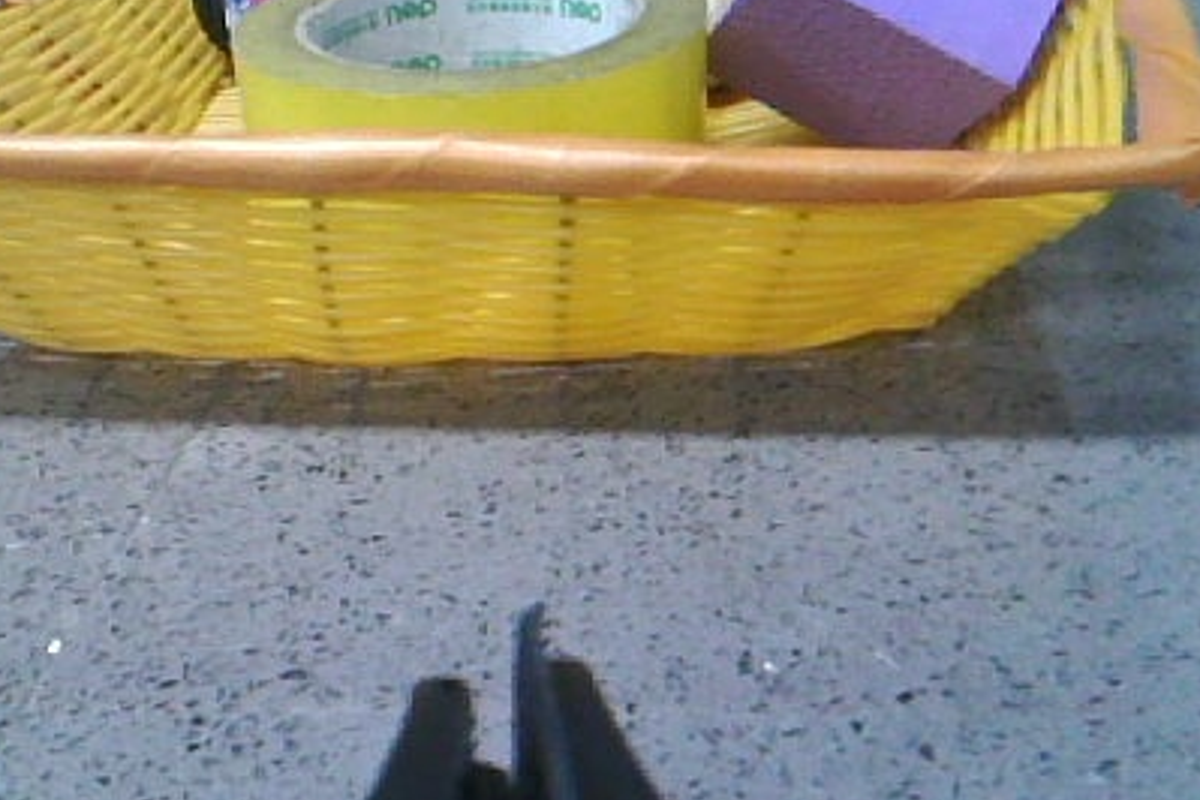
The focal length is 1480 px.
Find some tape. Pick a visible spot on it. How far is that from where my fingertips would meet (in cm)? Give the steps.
Where the fingertips would meet: pixel (515, 786), depth ≈ 11.7 cm
Tape: pixel (473, 46), depth ≈ 39.1 cm
Forward = object depth - fingertip depth = 39.1 - 11.7 = 27.4 cm
Right of the fingertips ≈ -0.4 cm
Down from the fingertips ≈ -12.0 cm
Straight-line distance = √(forward² + right² + down²) = √(27.4² + (-0.4)² + (-12.0)²) = 29.9 cm
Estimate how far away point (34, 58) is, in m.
0.404
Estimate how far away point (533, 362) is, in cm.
31.5
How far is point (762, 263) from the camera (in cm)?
27.9
